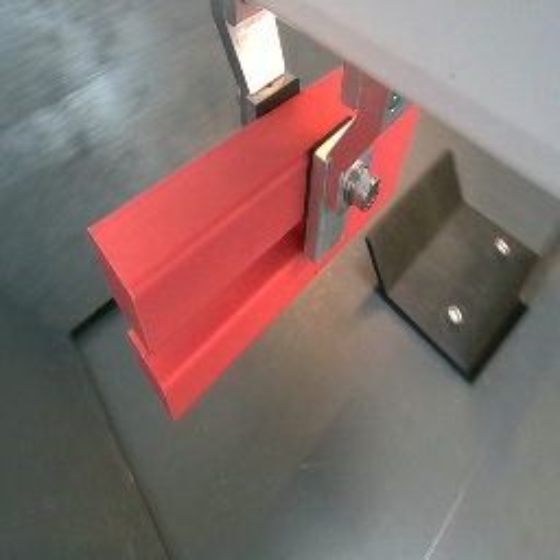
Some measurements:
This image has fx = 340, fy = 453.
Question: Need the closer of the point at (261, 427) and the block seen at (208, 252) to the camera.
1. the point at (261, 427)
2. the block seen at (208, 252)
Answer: 2

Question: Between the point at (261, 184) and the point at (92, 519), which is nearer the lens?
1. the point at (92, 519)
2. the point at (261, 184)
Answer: 2

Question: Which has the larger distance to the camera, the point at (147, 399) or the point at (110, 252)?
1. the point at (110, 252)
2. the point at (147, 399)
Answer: 2

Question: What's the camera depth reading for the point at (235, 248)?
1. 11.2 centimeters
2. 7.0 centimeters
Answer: 1

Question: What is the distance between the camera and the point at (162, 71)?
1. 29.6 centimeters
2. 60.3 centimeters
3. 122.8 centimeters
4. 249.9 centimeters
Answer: 1

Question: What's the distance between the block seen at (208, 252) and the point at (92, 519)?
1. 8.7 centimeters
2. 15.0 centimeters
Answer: 2

